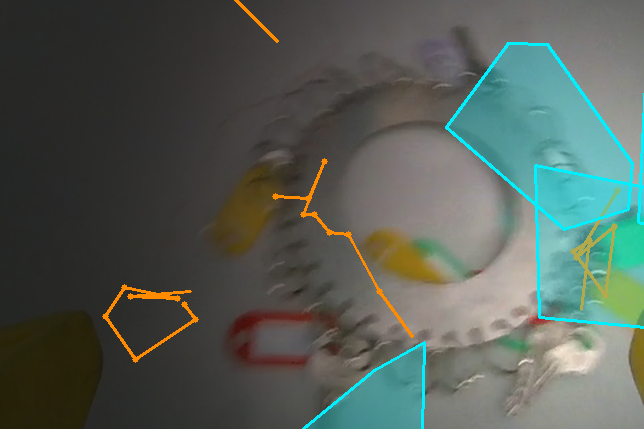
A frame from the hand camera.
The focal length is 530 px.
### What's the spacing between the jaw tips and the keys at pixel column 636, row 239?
0.220 m

